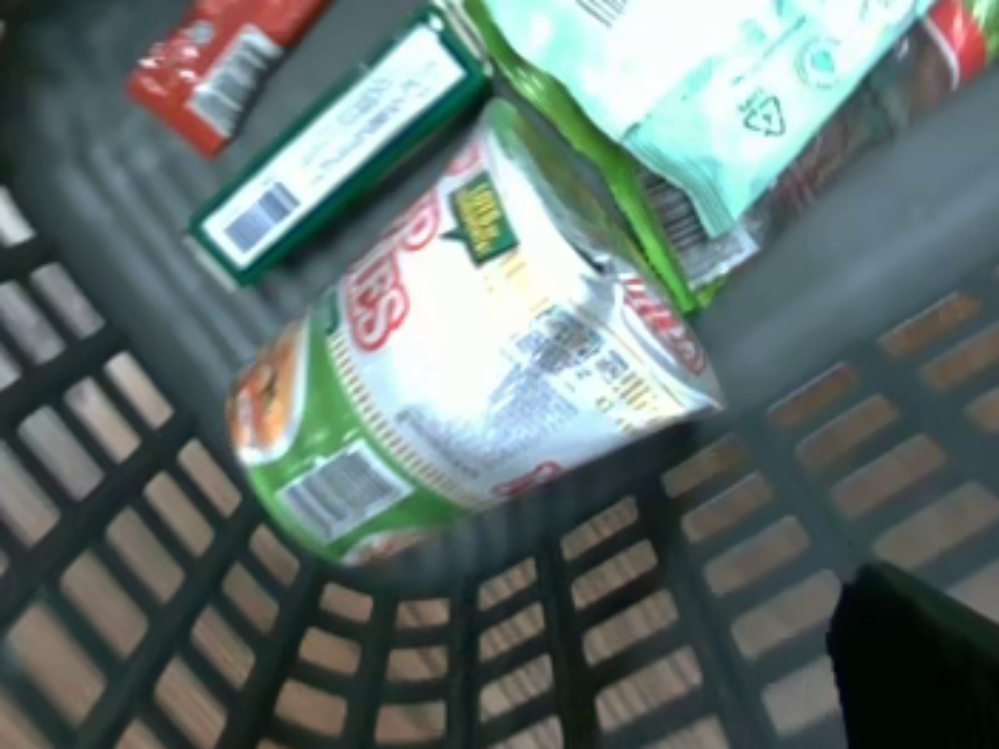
What is the forward (approach-axis) distance from the jaw tips to the green packet located at <388, 109>? No need to be exact.

7 inches

